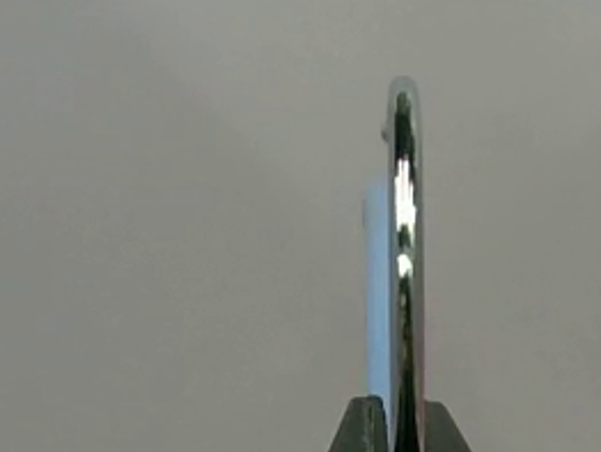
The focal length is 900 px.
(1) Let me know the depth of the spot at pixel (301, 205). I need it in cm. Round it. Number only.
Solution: 61
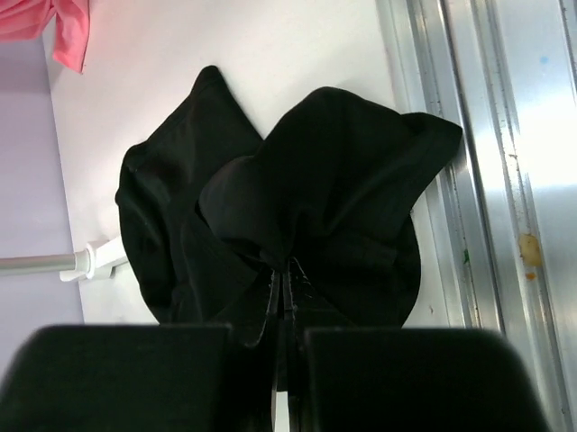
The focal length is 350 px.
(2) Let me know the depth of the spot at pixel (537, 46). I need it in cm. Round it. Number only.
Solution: 14
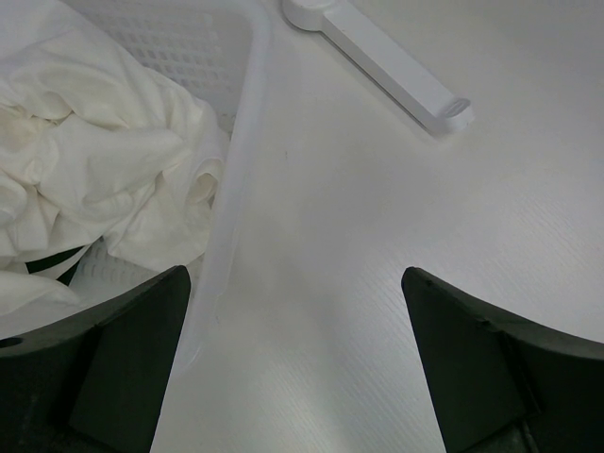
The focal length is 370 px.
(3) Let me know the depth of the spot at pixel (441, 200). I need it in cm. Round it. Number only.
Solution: 31
